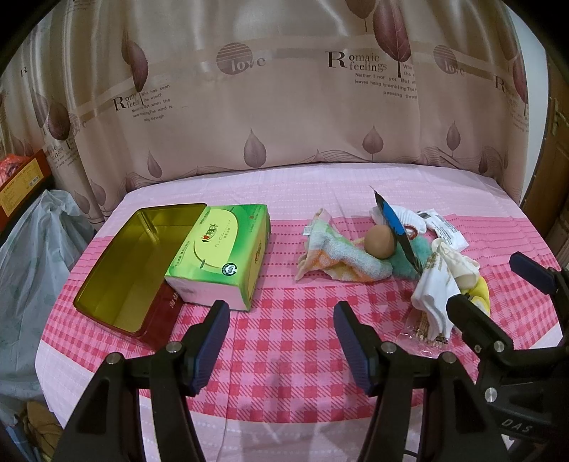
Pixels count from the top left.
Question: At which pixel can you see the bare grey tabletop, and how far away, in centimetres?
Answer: I can't answer that: there isn't a bare grey tabletop in the photo.

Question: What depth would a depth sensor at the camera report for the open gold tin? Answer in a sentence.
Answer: From the viewpoint of this photo, the open gold tin is 33.8 cm away.

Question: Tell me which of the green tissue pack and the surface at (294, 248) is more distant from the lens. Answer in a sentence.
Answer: Depth comparison of the green tissue pack and the surface at (294, 248): the farther is the surface at (294, 248).

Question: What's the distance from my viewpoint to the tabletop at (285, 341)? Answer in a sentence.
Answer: The tabletop at (285, 341) appears at a camera distance of 21.9 cm.

